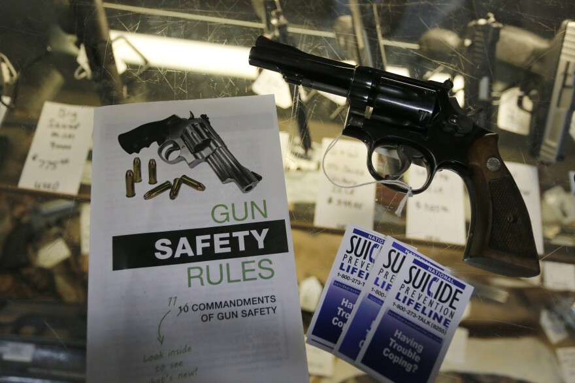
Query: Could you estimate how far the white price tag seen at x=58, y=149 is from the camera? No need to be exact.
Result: 0.44 m.
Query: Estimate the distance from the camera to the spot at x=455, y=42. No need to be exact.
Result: 0.49 m.
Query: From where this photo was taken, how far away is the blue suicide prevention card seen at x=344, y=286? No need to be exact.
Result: 0.41 m.
